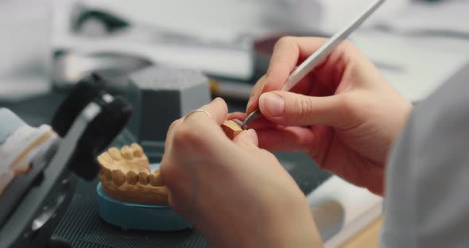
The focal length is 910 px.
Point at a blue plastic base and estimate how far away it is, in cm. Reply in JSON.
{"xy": [138, 215], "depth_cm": 66.3}
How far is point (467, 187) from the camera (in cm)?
48.0
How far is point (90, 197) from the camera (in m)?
0.718
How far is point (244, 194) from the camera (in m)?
0.563
